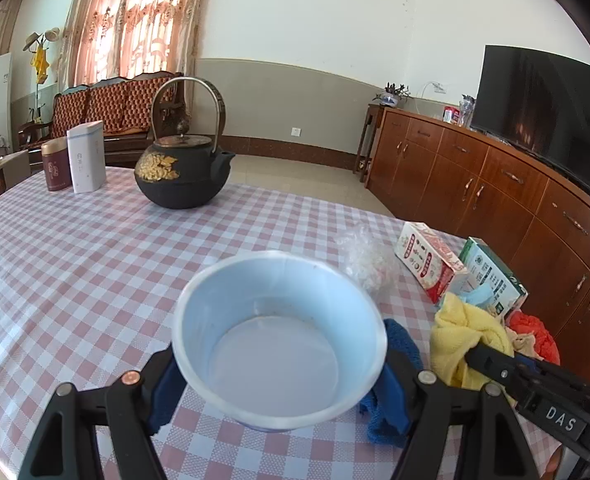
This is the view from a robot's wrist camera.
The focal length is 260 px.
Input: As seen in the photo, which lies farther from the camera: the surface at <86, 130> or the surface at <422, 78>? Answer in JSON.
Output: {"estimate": "surface at <422, 78>"}
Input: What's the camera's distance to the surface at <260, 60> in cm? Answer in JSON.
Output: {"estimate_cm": 193.6}
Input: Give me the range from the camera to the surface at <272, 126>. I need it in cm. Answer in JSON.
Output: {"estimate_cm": 231.4}
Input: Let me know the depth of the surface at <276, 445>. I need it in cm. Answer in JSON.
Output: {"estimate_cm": 11.5}
